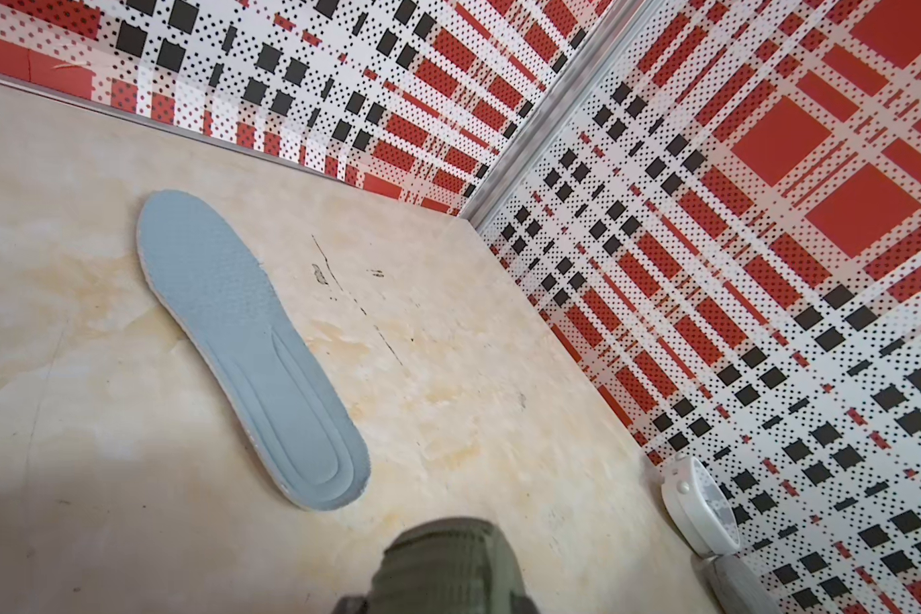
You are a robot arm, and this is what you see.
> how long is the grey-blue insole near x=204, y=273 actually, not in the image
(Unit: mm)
233 mm
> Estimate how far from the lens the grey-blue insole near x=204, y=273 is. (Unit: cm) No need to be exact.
29 cm
